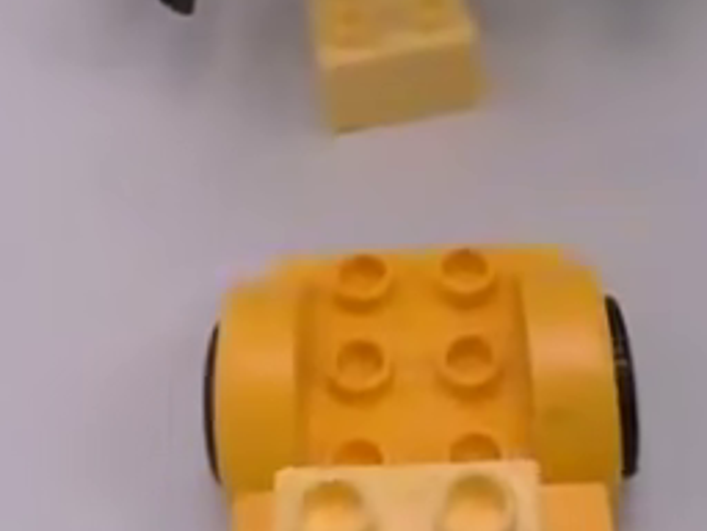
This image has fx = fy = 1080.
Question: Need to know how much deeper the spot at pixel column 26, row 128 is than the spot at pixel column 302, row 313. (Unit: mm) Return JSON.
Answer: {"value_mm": 76}

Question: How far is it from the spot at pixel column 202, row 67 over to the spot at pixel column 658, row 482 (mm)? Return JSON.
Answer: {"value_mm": 134}

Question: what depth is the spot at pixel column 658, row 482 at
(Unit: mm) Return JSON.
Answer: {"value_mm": 169}

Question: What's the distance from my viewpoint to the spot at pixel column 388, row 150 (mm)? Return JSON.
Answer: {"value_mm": 219}

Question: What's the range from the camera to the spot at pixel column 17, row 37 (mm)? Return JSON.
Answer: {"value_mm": 258}

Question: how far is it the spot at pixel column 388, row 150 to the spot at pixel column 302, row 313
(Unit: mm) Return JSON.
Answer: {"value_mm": 68}

